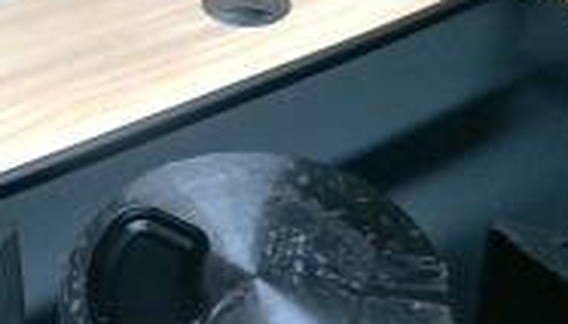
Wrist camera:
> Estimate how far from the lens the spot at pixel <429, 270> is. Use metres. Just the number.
0.097
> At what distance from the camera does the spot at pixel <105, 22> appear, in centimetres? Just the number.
33.2
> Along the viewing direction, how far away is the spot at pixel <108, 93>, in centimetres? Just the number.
28.7
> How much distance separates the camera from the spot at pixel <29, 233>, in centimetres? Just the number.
21.7
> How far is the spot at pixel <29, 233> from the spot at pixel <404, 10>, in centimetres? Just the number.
22.9
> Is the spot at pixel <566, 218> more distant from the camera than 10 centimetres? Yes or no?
Yes
